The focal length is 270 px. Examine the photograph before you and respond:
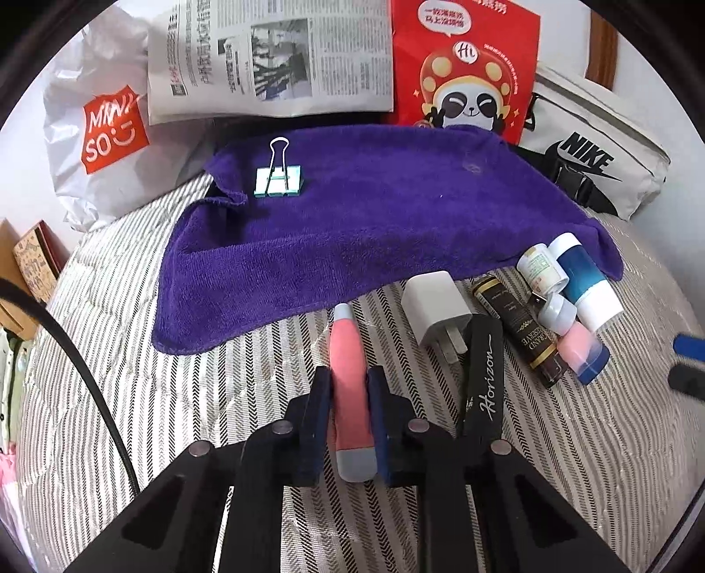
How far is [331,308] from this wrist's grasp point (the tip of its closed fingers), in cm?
4.1

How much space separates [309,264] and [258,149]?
0.656 ft

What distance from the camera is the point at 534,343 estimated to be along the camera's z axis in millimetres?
126

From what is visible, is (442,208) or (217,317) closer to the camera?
(217,317)

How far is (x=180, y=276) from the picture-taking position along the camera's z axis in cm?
12.6

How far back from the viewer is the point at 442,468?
57 mm

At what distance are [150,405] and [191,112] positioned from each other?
22.3 cm

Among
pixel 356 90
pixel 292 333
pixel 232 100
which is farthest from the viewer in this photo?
pixel 356 90

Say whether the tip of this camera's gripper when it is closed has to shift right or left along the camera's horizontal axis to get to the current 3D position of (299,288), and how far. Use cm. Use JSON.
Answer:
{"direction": "left", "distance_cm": 2.5}

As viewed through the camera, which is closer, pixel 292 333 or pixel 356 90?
pixel 292 333

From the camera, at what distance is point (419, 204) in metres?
0.21

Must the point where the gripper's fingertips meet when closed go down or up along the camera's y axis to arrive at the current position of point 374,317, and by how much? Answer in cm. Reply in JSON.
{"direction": "up", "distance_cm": 2.9}

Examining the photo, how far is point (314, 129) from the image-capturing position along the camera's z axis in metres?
0.25

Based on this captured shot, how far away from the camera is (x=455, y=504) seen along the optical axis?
0.04 metres

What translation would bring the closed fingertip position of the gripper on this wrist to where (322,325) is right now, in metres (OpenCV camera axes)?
(-0.013, -0.024, 0.015)

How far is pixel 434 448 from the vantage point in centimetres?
6.5

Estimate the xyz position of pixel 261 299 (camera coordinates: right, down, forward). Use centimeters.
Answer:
(-4.6, -0.3, 14.2)

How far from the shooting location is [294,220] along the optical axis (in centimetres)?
19.8

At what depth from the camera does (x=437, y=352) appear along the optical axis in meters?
0.14

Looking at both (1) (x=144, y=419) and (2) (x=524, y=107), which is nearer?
(1) (x=144, y=419)

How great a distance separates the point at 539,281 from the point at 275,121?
30.7cm

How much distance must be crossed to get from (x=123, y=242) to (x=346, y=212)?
235 mm

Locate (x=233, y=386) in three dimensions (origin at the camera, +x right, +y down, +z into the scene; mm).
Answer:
(-58, 41, 124)

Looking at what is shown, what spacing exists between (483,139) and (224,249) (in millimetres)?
336

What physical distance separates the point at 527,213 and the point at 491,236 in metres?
0.13

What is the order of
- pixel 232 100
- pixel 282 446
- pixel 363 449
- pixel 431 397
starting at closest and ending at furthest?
pixel 282 446, pixel 363 449, pixel 431 397, pixel 232 100

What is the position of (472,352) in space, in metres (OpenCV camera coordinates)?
(0.062, 0.023, 0.124)
